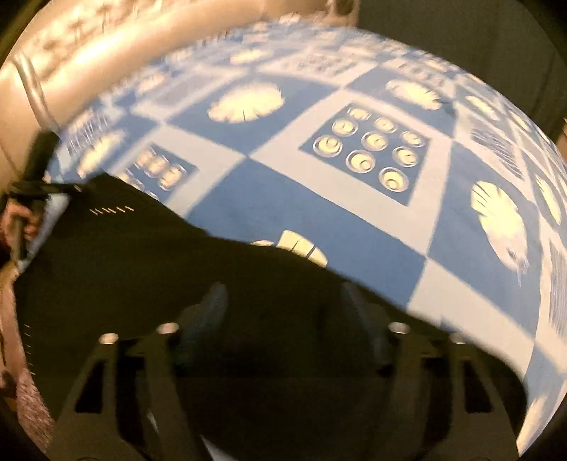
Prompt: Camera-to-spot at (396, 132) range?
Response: 10.6 inches.

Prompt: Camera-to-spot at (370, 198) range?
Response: 8.4 inches.

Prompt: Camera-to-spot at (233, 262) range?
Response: 7.3 inches.

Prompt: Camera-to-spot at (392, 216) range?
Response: 7.9 inches.

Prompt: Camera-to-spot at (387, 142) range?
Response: 10.1 inches.

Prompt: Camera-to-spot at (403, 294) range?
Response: 6.4 inches.

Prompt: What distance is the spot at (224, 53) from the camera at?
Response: 21.3 inches.

